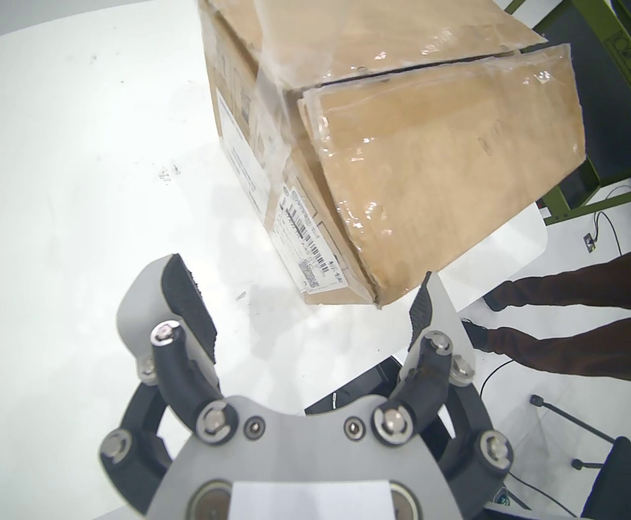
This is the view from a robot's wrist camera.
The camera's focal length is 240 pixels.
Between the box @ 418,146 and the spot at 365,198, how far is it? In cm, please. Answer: 5.8 cm
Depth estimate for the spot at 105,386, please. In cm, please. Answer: 22.2 cm
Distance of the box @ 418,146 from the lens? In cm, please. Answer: 15.1 cm
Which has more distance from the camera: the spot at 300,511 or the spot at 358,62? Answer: the spot at 358,62
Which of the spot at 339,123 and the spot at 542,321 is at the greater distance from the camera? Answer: the spot at 542,321
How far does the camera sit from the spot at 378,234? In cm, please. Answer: 13.5 cm
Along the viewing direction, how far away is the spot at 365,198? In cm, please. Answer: 13.5 cm
